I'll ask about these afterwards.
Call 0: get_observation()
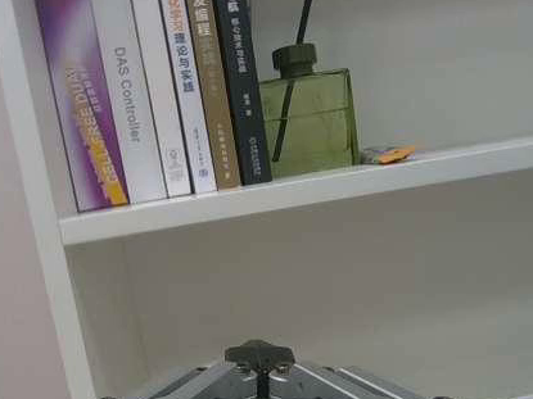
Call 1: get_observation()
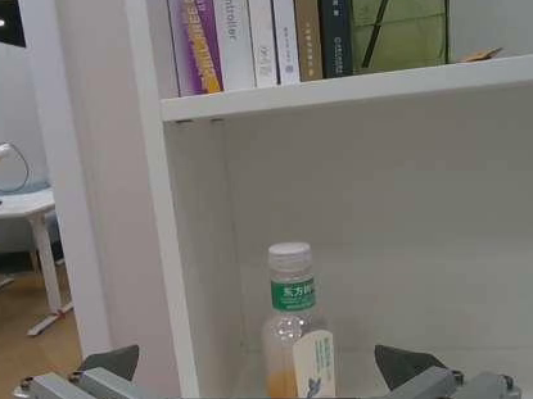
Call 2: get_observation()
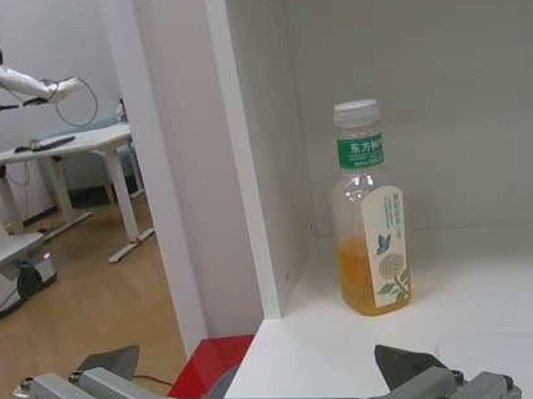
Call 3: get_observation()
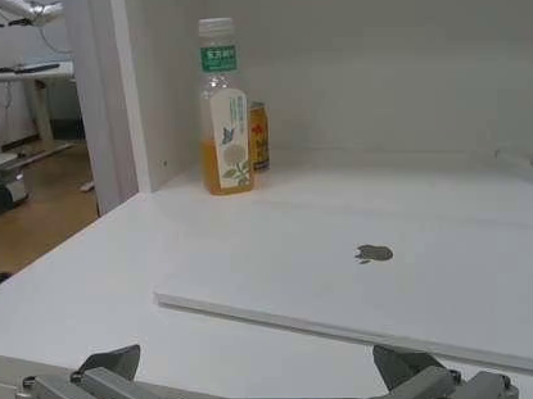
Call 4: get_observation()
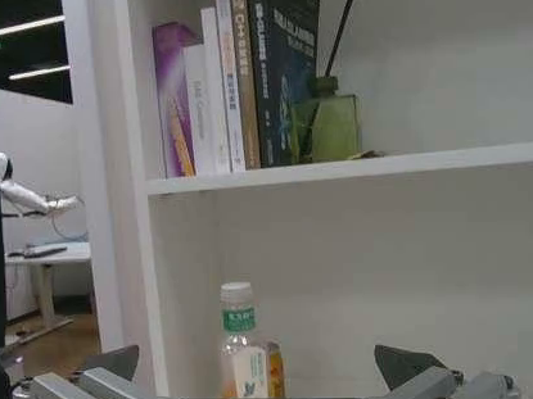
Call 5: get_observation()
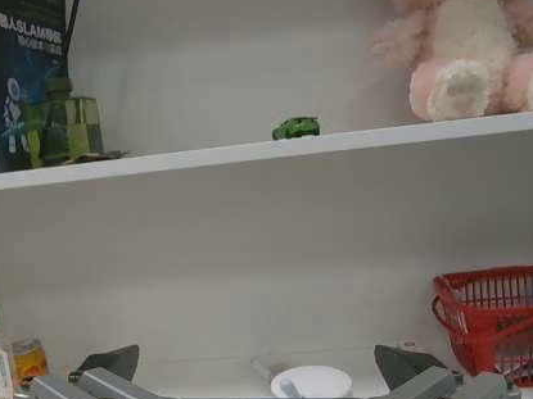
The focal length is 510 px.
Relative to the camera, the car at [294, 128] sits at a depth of fifty-nine centimetres.
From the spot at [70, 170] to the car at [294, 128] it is twenty-six centimetres.
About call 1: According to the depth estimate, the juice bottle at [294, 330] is forty-six centimetres from the camera.
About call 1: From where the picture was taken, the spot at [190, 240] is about forty-eight centimetres away.
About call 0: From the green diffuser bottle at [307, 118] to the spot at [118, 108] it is seventeen centimetres.
